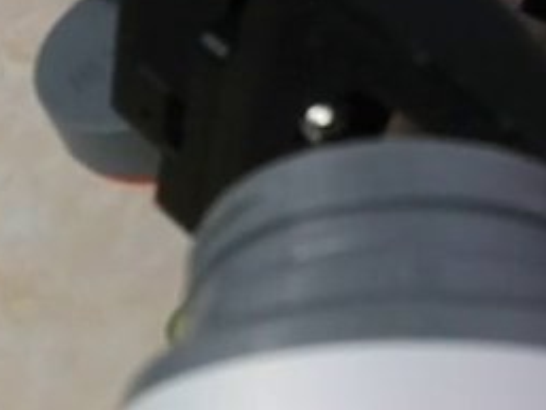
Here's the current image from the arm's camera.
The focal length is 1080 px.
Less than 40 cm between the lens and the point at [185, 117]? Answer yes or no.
Yes.

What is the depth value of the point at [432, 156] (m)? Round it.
0.09 m.

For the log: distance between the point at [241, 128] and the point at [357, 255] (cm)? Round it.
6 cm.

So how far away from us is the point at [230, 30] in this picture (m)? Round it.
0.15 m.

